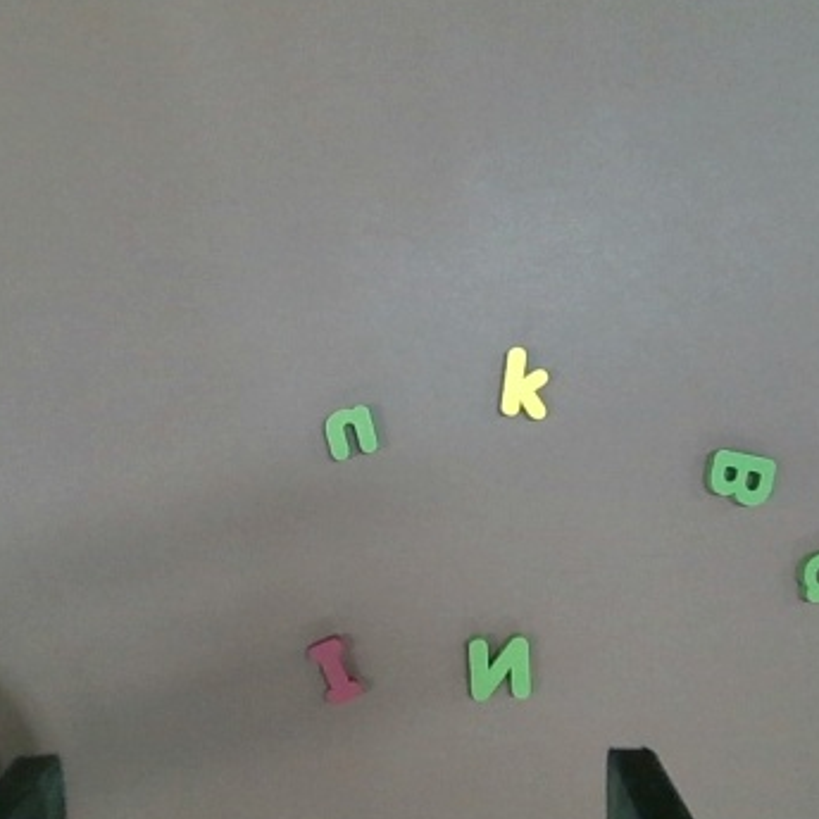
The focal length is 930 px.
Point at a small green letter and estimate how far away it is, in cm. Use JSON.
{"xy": [739, 474], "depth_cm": 45.5}
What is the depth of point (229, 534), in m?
0.47
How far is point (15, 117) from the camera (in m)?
0.45
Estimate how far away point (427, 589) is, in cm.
46.6
